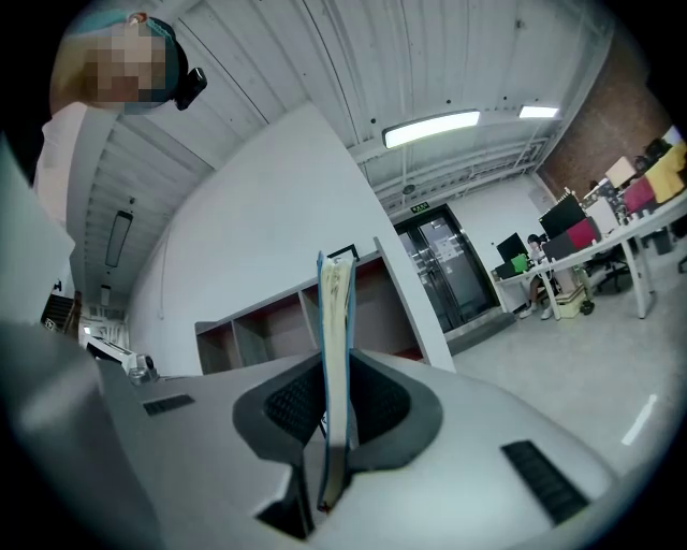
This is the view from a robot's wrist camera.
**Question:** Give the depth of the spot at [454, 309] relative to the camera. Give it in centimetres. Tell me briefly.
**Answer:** About 279 cm.

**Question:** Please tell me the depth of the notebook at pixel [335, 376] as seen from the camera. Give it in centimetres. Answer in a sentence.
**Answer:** It's about 8 cm away.

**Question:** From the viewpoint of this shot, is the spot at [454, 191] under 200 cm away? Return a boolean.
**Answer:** false

